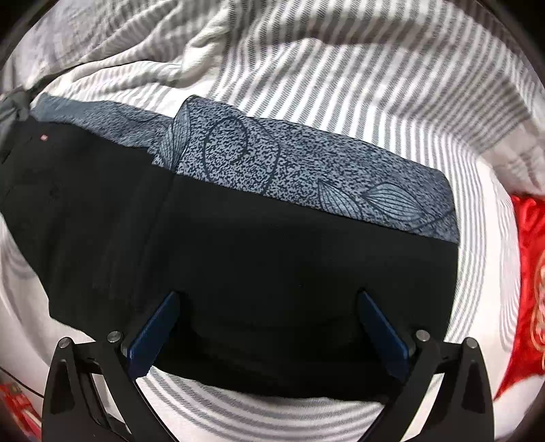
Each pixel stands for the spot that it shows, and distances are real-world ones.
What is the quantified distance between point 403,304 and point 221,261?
4.79 inches

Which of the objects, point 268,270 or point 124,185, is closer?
point 268,270

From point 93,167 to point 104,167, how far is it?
16 mm

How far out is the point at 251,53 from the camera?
16.5 cm

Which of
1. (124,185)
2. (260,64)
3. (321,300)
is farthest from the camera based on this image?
(260,64)

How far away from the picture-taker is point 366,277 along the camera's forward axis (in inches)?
4.66

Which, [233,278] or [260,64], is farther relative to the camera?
[260,64]

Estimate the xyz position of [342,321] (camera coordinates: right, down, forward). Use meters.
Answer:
(0.045, 0.054, 0.111)

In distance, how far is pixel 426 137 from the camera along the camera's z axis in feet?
0.590

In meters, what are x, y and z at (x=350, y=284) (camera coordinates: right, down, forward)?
(0.050, 0.033, 0.118)

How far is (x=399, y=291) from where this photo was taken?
11.4 cm

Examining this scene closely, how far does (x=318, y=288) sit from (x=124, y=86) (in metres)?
0.319

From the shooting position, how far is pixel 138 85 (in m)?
0.184

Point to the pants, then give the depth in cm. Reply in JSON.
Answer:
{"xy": [273, 265], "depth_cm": 12.3}

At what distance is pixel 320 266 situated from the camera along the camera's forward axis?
122mm

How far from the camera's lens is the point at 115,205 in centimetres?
13.9

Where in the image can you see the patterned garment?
(307, 170)

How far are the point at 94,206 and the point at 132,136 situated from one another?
7.5cm

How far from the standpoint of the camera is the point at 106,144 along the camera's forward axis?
0.151 meters
